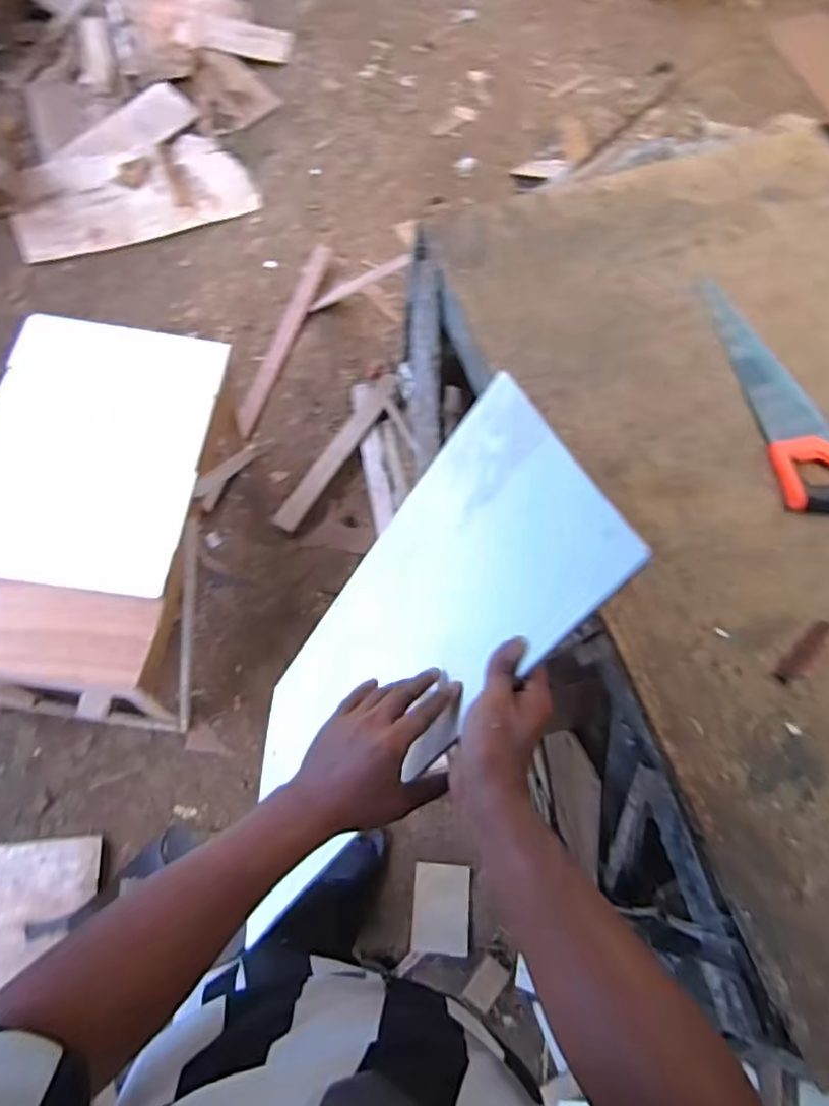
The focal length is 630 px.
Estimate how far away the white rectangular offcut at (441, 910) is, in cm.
141.6
